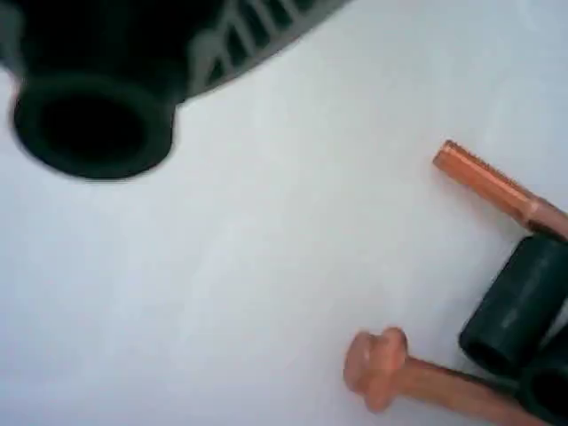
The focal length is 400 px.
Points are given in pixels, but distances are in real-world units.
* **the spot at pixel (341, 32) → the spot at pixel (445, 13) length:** 6 cm
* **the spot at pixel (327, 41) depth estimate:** 22 cm
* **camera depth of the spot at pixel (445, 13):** 21 cm
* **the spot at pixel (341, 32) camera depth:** 22 cm
